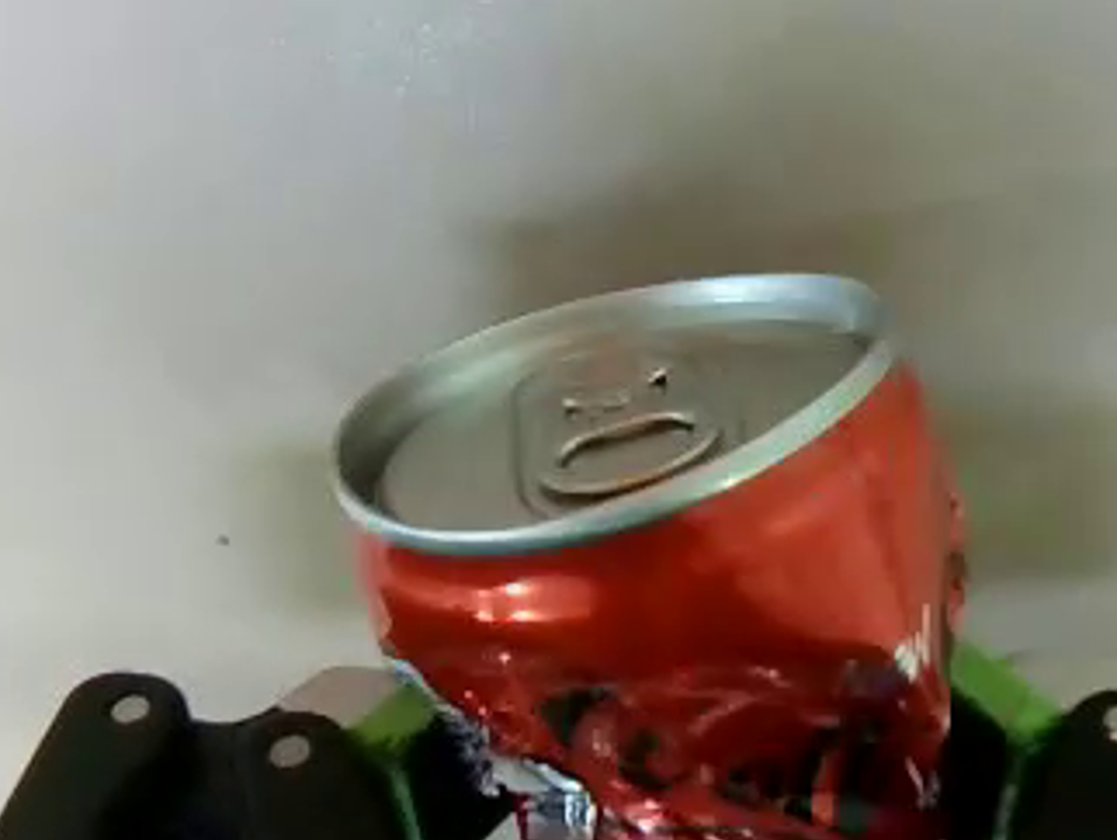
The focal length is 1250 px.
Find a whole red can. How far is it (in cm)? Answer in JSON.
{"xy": [653, 511], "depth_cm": 10.6}
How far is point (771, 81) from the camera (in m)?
0.145
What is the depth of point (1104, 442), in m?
0.161
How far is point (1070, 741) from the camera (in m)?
0.100
